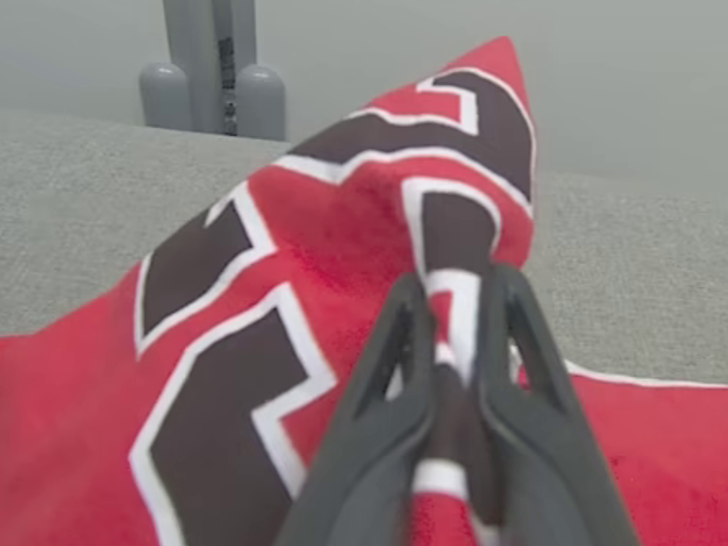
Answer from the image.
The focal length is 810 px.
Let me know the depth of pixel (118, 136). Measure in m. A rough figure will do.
0.38

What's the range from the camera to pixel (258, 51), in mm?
646

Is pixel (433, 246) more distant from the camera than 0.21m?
No

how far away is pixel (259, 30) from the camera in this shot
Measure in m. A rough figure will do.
0.63

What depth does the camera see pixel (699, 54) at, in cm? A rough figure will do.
60

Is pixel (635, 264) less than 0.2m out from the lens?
No

